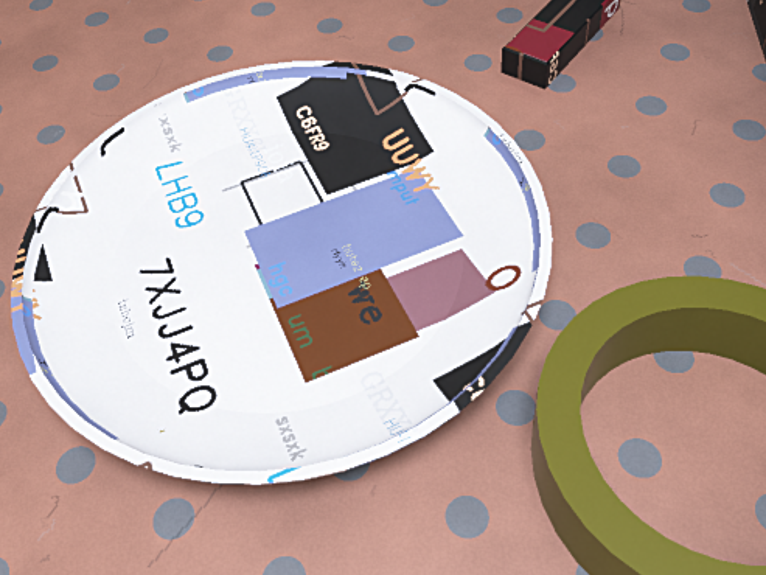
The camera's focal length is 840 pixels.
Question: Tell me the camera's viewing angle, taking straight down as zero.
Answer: 37°

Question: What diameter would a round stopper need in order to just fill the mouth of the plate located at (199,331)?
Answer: 0.182 m

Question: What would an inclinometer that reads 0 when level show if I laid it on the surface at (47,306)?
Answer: 30°

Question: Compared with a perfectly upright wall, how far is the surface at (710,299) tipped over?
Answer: 89°

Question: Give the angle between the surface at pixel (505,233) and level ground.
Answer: 23°

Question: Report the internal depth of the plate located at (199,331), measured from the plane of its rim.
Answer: 0.014 m

